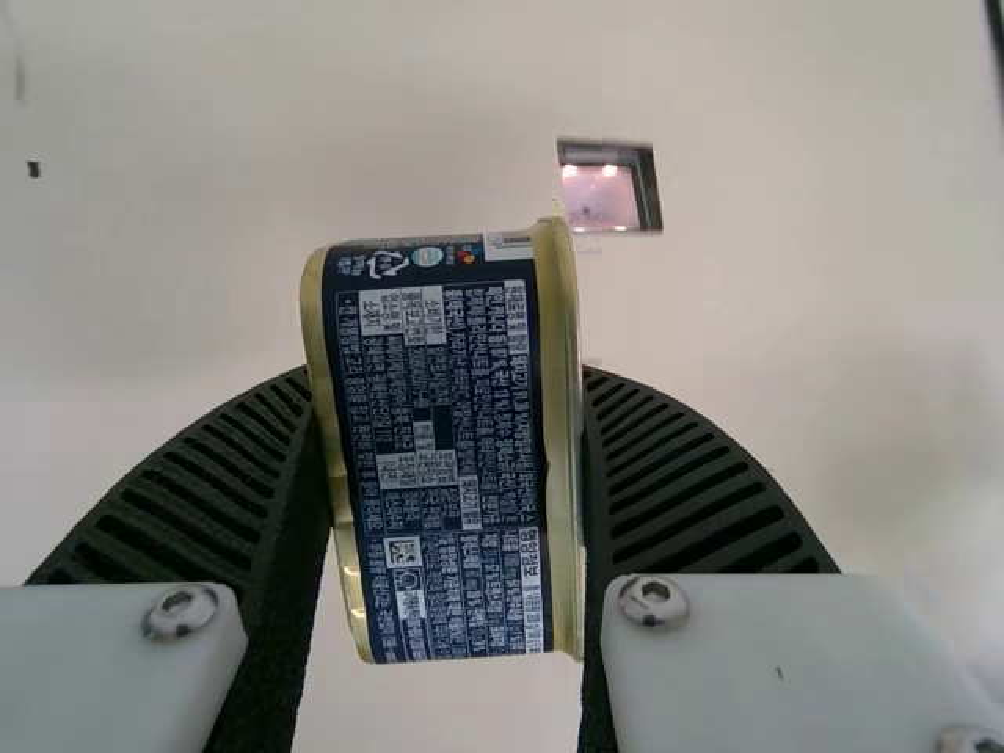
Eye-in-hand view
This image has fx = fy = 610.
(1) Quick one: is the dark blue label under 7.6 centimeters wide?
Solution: yes
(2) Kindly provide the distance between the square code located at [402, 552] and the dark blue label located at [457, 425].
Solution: 2.8 centimeters
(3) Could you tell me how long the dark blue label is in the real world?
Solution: 8.3 centimeters
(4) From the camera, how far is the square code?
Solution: 11.8 centimeters
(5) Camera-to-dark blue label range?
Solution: 11.2 centimeters
